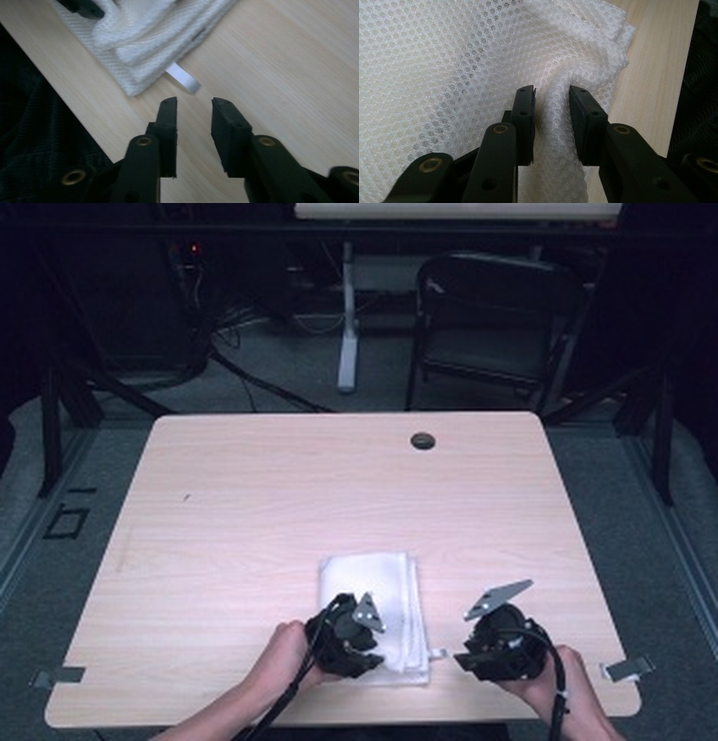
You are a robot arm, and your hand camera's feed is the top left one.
Depth comparison between the spot at pixel [117, 193] and the spot at pixel [253, 120]: which is farther?
A) the spot at pixel [253, 120] B) the spot at pixel [117, 193]
A
At what distance from the camera does the small white tag seen at [182, 78] appear?
A) 152 mm B) 77 mm C) 301 mm D) 39 mm
A
Camera distance of the spot at pixel [118, 43]?
A) 275 mm B) 153 mm C) 47 mm D) 85 mm
B
Length of the straight line joining the small white tag seen at [182, 78] and the spot at pixel [117, 193]?
A) 114 mm B) 171 mm
A
Looking at this photo, what's the depth of the spot at pixel [122, 104]?
A) 156 mm B) 271 mm
A
What's the depth to the spot at pixel [329, 91]?
A) 229 mm B) 142 mm
B
